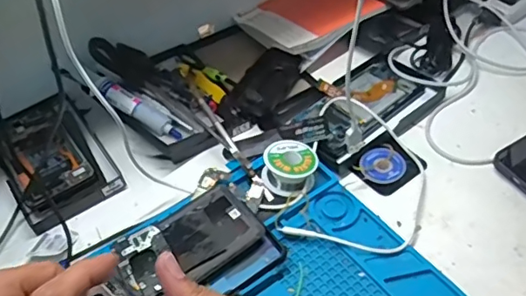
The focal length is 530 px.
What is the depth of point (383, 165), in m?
0.551
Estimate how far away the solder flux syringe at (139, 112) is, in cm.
58.7
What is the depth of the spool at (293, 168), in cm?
54.0
